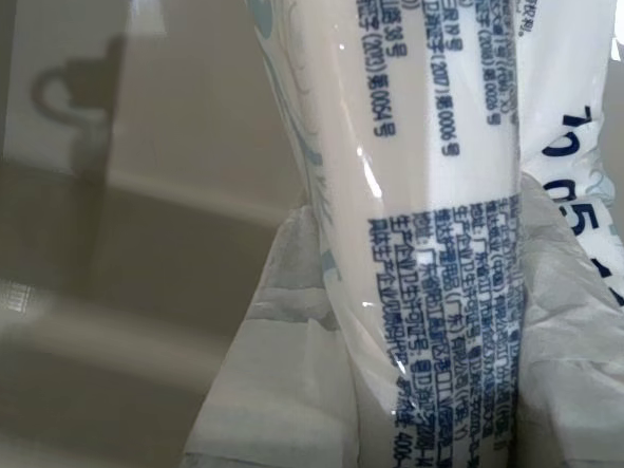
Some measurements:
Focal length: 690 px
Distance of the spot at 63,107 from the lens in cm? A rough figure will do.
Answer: 38 cm
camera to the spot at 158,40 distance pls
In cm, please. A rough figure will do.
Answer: 36 cm
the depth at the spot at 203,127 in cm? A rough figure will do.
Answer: 37 cm
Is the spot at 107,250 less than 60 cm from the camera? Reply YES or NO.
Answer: YES
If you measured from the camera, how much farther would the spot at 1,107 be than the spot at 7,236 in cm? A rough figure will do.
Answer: 9 cm
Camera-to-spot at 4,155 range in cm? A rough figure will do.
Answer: 39 cm
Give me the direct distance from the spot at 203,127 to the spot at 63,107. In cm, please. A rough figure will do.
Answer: 8 cm
